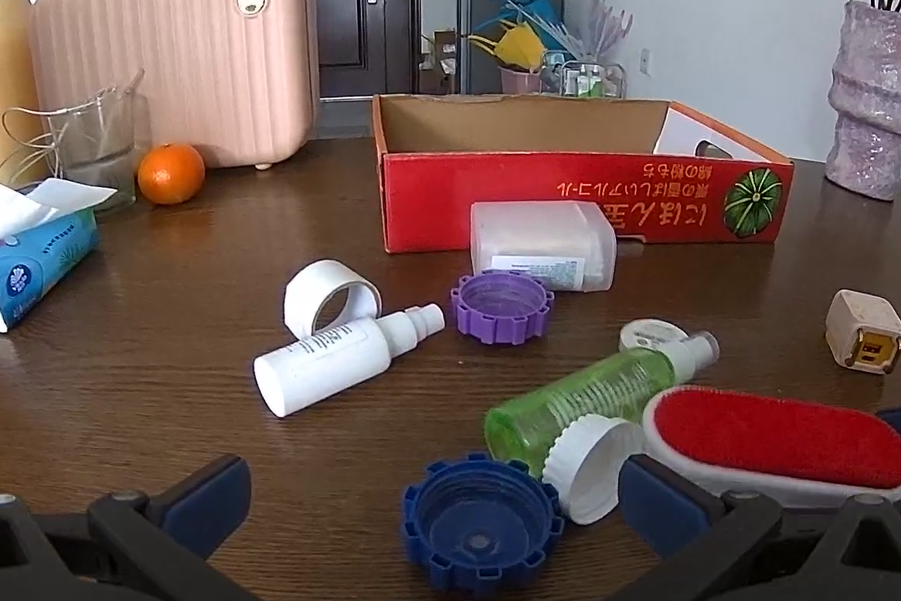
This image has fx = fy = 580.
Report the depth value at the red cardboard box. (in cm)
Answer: 39.0 cm
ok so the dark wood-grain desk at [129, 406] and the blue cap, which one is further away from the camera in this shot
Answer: the dark wood-grain desk
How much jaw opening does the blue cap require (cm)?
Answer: 5.2 cm
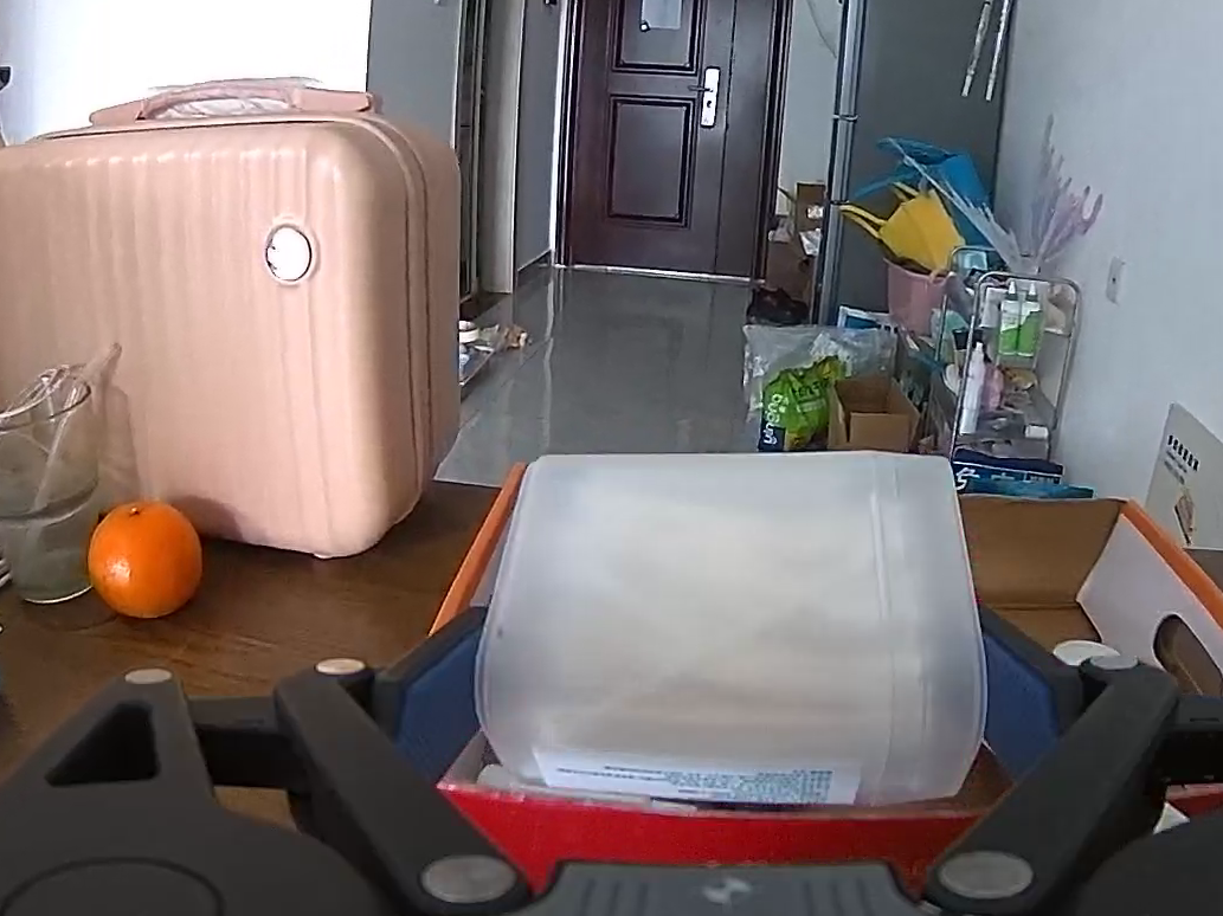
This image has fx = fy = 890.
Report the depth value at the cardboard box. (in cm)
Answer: 41.5 cm
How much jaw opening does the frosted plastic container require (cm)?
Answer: 7.7 cm
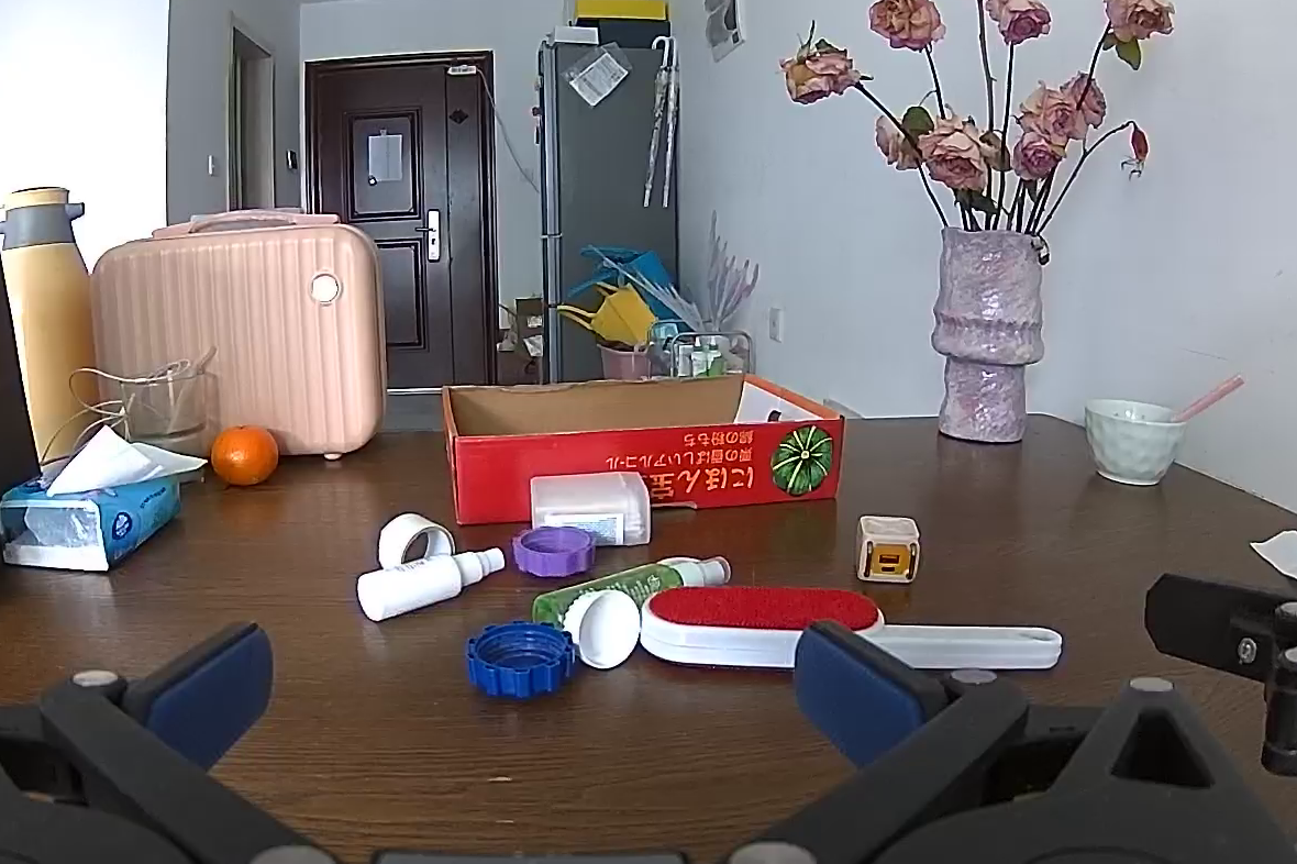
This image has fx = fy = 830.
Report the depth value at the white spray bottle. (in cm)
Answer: 48.1 cm
